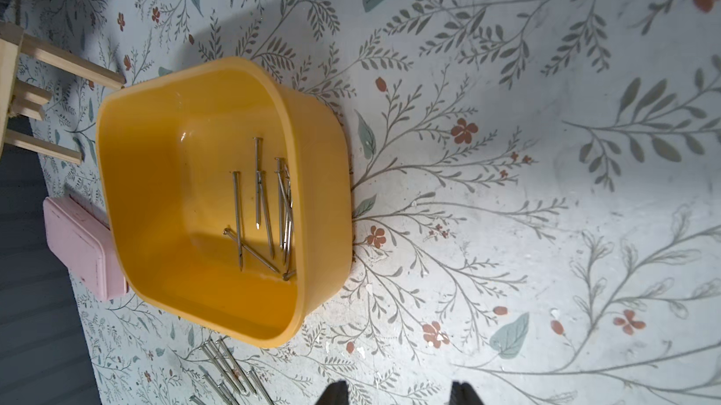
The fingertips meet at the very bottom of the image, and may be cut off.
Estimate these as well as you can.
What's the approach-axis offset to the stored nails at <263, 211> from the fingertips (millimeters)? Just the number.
185

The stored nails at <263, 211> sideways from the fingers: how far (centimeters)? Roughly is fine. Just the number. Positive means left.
+13

